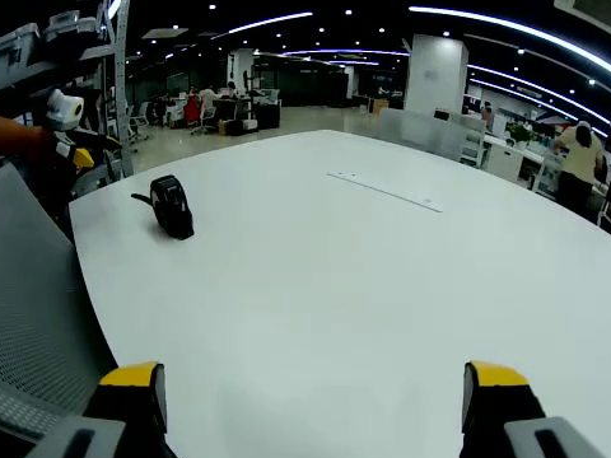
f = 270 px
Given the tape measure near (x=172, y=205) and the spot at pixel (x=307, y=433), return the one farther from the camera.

tape measure near (x=172, y=205)

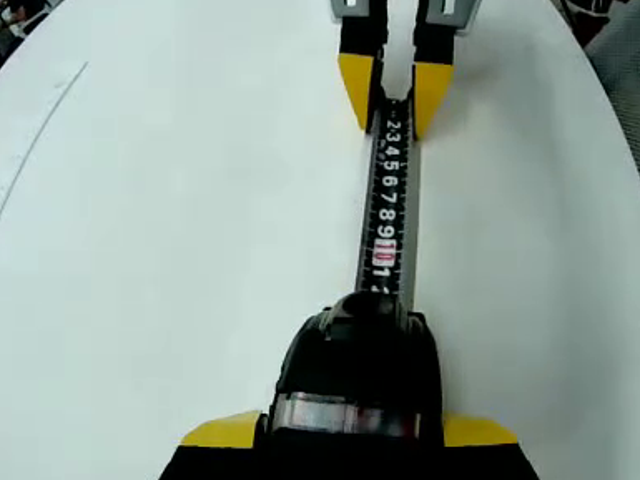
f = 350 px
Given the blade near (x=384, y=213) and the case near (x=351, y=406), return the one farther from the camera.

blade

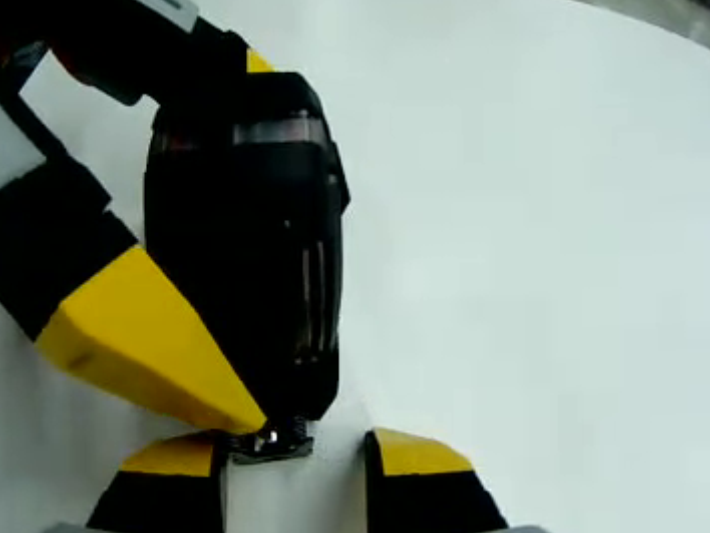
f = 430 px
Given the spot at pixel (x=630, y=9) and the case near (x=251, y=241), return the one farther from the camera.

spot at pixel (x=630, y=9)

